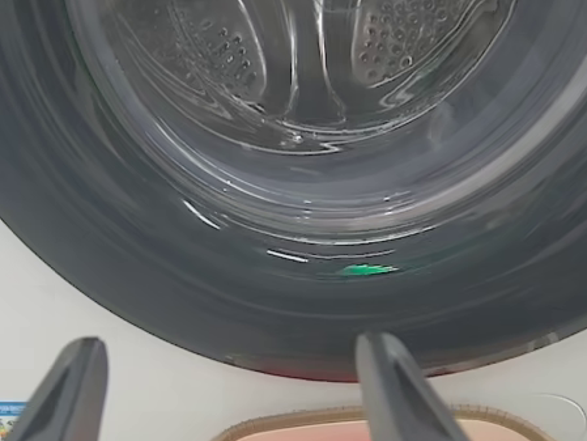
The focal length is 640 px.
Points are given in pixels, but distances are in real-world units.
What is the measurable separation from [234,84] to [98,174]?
0.351ft

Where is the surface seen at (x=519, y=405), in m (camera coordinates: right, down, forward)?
(0.178, 0.147, 0.521)

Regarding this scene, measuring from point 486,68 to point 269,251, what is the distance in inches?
6.84

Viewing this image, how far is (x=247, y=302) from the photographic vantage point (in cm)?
41.6

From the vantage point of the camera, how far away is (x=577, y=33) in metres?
0.37

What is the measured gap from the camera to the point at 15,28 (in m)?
0.34

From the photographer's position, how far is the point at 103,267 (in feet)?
1.31

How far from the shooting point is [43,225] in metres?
0.39

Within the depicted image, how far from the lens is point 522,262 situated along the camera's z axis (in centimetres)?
39.7

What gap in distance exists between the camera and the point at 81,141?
1.235ft

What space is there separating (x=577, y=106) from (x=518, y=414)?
26.7cm

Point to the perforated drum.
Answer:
(326, 4)

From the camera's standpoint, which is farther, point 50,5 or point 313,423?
point 313,423

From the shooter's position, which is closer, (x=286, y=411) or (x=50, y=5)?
(x=50, y=5)

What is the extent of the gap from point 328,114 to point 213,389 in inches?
9.00

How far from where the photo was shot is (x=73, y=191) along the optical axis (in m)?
0.38

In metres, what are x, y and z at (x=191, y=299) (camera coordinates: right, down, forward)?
(-0.066, 0.053, 0.413)
